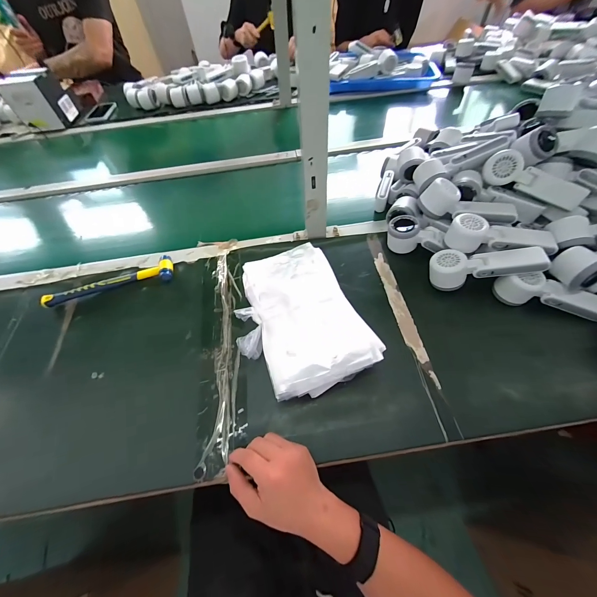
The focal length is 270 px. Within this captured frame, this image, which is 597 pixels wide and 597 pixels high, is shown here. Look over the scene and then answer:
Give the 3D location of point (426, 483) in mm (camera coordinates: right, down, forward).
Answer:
(514, 743, 1101)

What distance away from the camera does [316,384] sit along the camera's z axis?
0.382 m

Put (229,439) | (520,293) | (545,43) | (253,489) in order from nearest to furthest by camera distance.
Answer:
1. (253,489)
2. (229,439)
3. (520,293)
4. (545,43)

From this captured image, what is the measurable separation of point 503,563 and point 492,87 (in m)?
1.633

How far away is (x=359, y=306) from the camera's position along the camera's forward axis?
0.487 meters

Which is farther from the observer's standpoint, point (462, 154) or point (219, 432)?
point (462, 154)

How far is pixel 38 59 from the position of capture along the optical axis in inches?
39.92

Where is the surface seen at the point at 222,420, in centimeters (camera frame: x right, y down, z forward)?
(-11.2, 17.9, 40.4)

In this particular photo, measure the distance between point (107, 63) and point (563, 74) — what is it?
5.380 ft

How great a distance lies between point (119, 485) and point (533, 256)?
0.874 meters

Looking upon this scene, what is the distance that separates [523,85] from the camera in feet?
3.120

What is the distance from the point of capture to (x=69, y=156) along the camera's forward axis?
1.096 metres

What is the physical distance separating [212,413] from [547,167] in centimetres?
78.8

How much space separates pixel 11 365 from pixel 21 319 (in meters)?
0.092

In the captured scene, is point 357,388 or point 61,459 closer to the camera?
point 357,388

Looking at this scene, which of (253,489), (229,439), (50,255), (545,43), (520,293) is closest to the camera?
(253,489)

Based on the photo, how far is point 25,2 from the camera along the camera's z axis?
105.5 cm

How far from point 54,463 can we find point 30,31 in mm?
1482

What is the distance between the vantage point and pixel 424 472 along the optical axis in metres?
1.114

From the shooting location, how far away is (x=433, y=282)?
0.494 metres

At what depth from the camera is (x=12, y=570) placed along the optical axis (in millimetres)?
895

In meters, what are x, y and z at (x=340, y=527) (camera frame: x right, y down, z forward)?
(0.050, 0.274, 0.327)

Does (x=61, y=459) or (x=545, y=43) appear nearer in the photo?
(x=61, y=459)
